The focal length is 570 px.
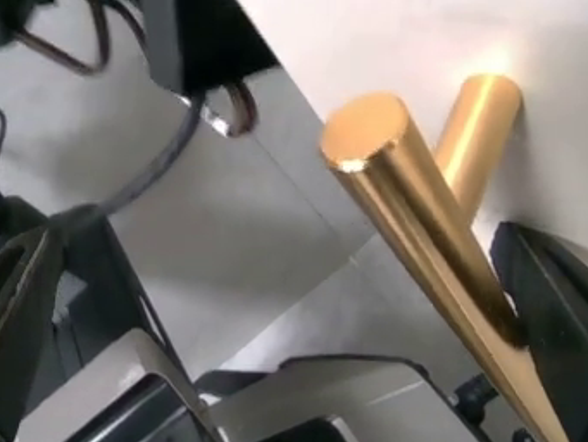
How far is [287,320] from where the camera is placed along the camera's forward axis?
3.354ft

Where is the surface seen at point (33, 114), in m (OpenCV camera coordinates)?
(-0.291, -0.119, 0.609)

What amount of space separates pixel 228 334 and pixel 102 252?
0.501m

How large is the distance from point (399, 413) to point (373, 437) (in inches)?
1.42

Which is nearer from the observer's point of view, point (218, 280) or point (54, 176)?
point (54, 176)

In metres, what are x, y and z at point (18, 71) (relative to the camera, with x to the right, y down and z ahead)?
(-0.293, -0.159, 0.578)

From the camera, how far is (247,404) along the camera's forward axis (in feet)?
2.156

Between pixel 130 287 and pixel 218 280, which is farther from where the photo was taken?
pixel 218 280

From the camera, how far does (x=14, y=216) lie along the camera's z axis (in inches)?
19.91

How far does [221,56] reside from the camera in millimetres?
155

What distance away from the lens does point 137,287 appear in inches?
20.40

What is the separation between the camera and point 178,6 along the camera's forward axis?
0.142 metres

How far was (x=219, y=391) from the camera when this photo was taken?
69.2 cm

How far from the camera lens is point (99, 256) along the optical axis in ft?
1.757

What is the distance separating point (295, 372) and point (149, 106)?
364 mm

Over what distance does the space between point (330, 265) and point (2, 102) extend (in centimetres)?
58.9

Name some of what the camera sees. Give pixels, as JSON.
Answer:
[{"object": "handle", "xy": [430, 230]}]

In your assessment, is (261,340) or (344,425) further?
(261,340)
